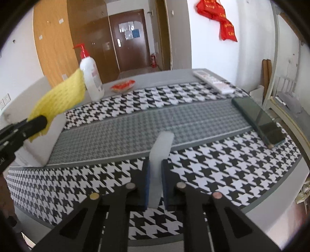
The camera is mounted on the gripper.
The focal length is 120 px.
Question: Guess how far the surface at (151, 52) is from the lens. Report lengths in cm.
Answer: 304.7 cm

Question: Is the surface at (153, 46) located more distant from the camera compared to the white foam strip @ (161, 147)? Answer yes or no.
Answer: Yes

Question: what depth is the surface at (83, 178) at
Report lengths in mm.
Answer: 154 mm

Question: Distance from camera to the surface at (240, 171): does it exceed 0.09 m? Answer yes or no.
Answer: Yes

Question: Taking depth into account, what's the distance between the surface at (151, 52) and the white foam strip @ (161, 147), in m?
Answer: 3.800 m

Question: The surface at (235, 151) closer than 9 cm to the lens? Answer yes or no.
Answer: No

